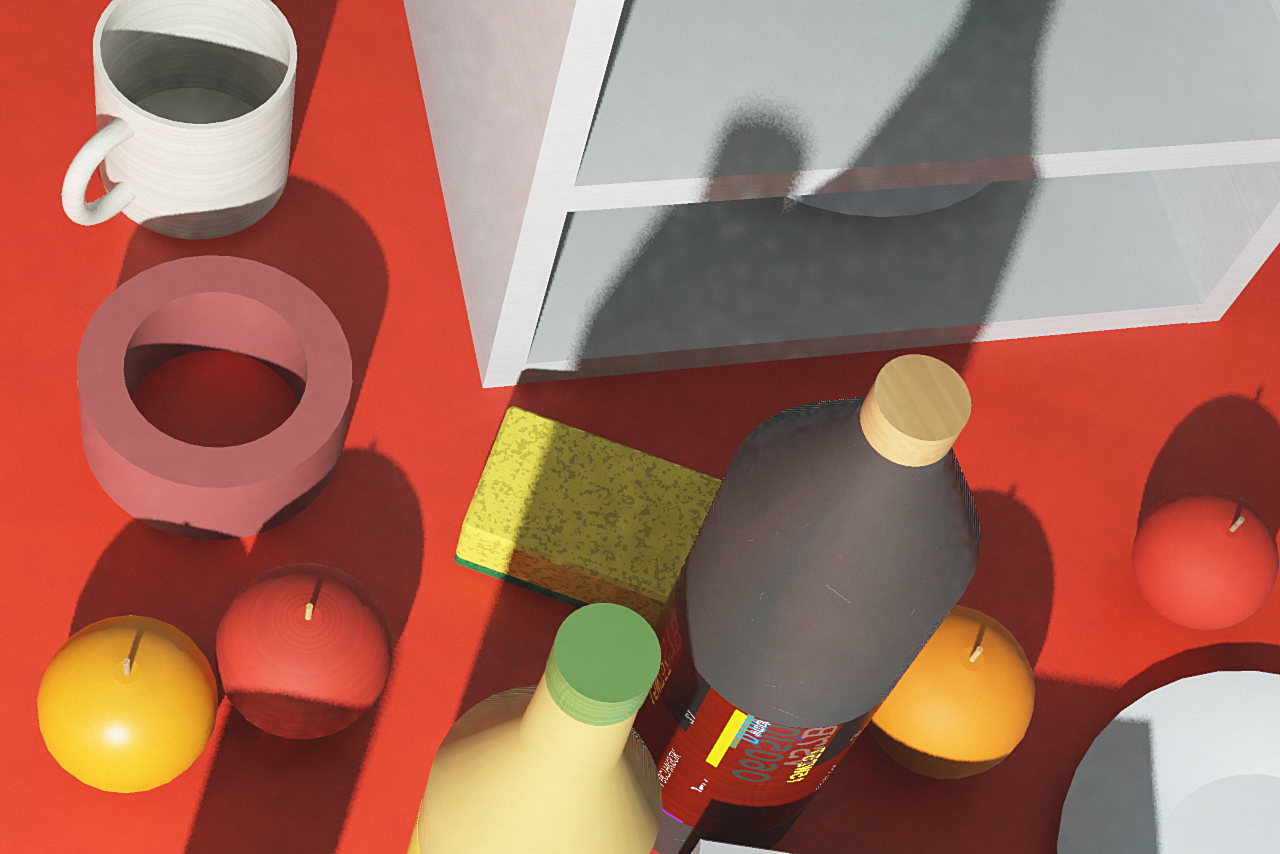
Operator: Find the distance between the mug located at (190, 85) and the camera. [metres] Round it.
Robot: 1.03
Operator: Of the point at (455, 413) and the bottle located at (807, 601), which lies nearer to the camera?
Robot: bottle located at (807, 601)
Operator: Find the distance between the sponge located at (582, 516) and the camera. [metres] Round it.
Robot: 0.92
